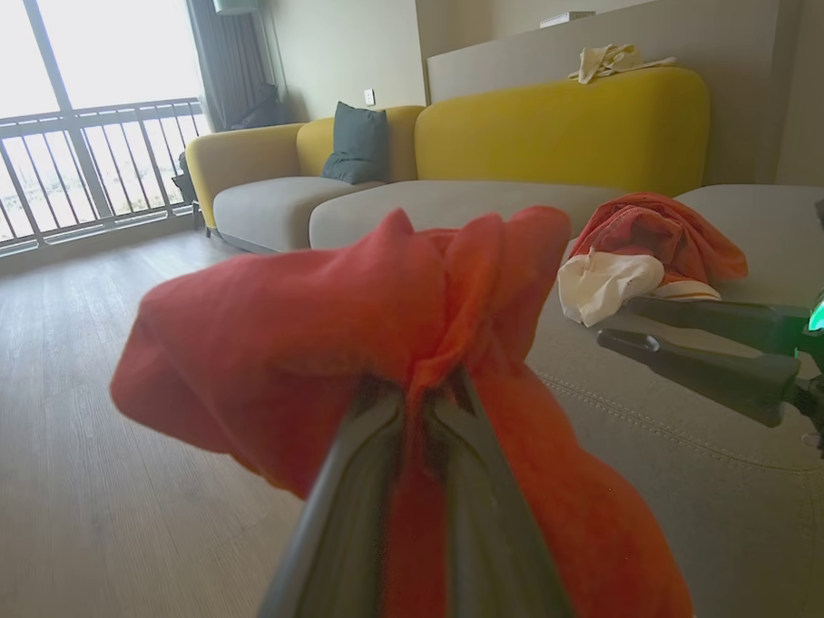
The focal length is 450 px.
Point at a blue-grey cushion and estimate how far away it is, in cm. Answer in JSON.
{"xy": [356, 162], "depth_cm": 196.5}
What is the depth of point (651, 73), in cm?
118.6
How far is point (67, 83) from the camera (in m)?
2.627
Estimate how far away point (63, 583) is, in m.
0.670
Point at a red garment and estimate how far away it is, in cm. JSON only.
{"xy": [642, 224], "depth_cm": 53.4}
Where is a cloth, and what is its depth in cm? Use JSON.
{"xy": [606, 61], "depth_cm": 131.7}
